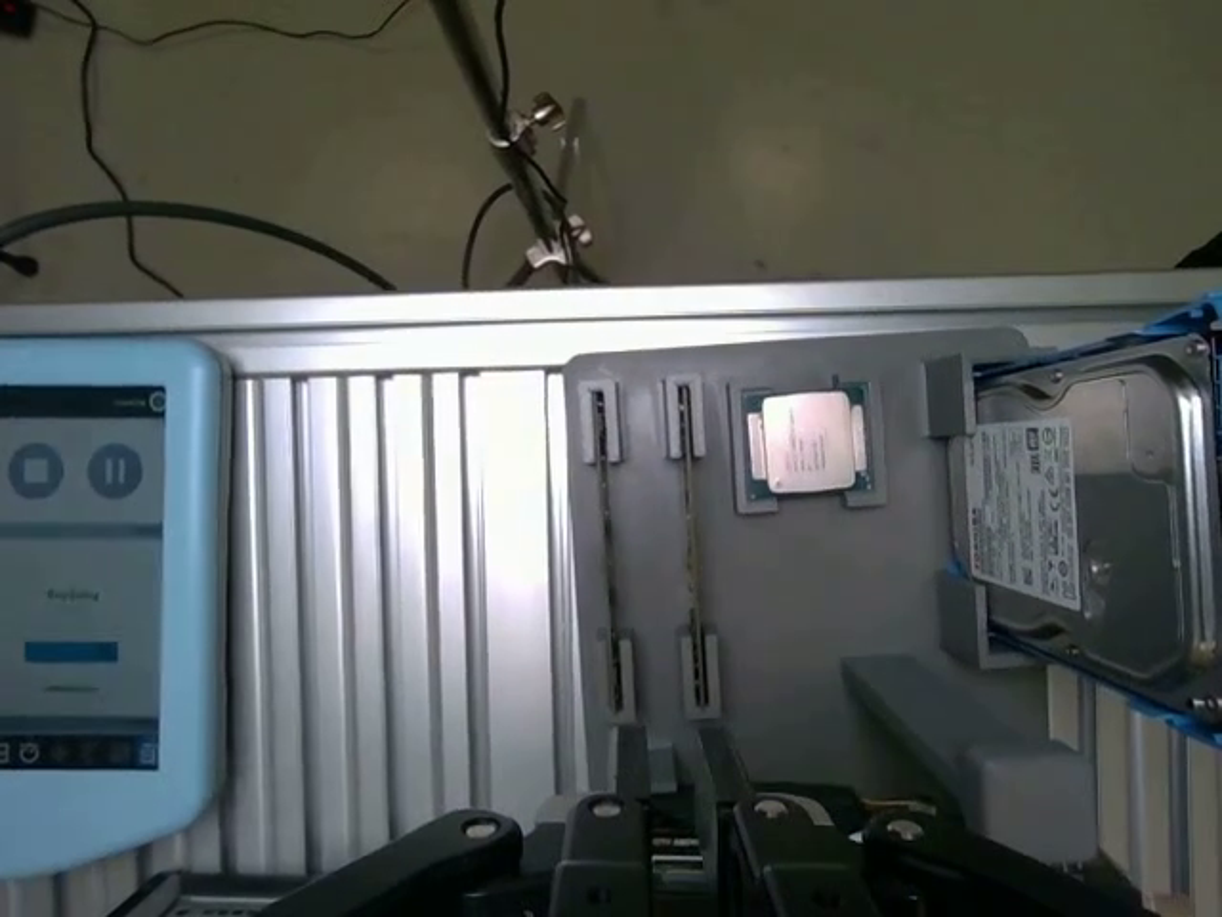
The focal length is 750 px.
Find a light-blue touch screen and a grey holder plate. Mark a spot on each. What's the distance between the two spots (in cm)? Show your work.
Light-blue touch screen: pixel (86, 574), depth: about 32.1 cm
Grey holder plate: pixel (800, 610), depth: about 33.5 cm
Difference in the image plane: about 31.1 cm
Depth difference = 33.5 - 32.1 = 1.4 cm
Straight-line distance = sqrt(difference in the image plane^2 + depth difference^2) = sqrt(31.1^2 + 1.4^2) = 31.1 cm
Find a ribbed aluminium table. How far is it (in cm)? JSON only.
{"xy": [413, 574], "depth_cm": 34.9}
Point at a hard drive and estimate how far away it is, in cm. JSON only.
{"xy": [1087, 537], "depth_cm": 23.0}
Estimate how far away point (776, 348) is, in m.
0.34
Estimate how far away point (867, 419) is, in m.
0.32
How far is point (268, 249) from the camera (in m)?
1.22
